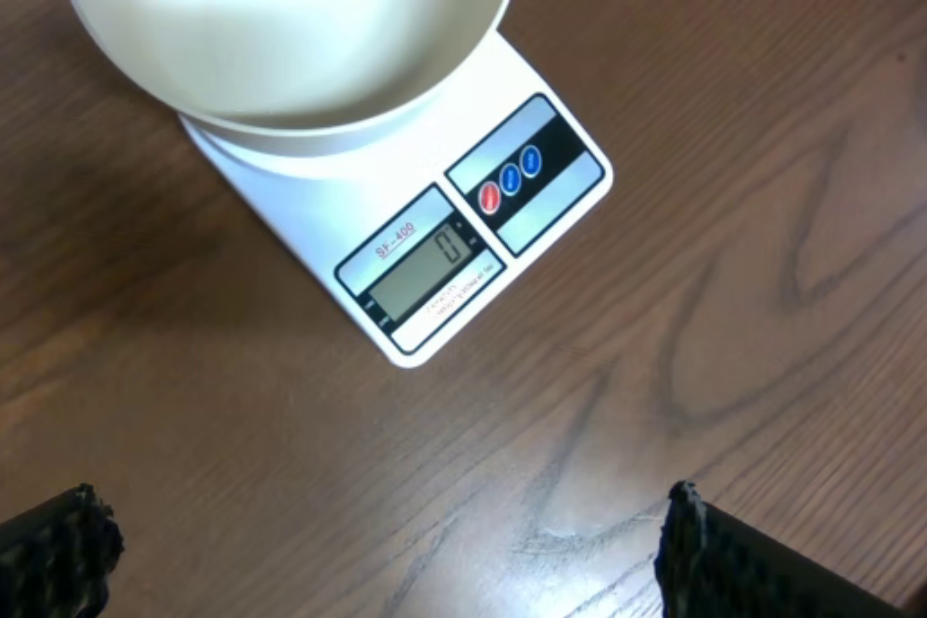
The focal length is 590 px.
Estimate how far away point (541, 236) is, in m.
0.30
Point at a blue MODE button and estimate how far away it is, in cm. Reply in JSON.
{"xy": [529, 155], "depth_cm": 29.5}
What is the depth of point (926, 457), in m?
0.31
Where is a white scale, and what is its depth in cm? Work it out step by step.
Location: (417, 218)
Endpoints: (293, 251), (514, 50)
Size in pixels = √((514 − 293)² + (251 − 50)²) = 299 px
Actual size ≈ 15.3 cm
Distance = focal length × actual size ÷ size in pixels = 590 × 15.3 ÷ 299 = 30.2 cm
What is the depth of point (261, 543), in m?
0.28
